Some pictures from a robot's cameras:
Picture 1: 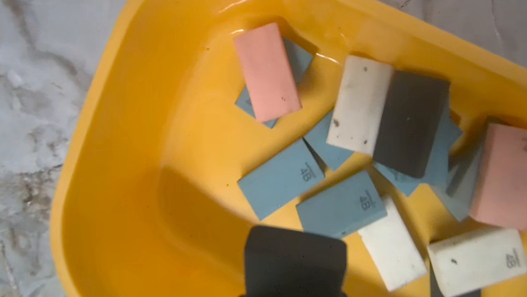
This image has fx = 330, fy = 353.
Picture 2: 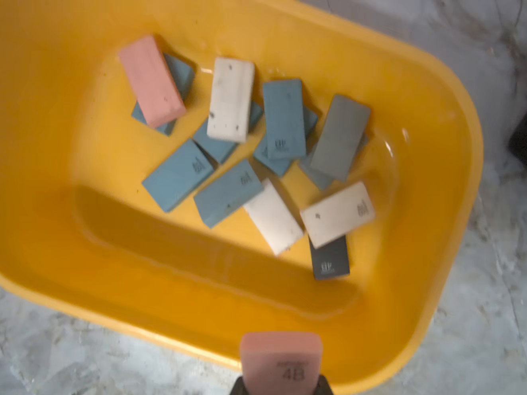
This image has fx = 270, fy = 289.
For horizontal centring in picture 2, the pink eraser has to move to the right.
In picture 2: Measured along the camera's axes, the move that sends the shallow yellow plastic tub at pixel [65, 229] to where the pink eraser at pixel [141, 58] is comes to 2.2in to the right, 3.8in up and 0.4in back.
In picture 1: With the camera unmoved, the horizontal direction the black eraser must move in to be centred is left.
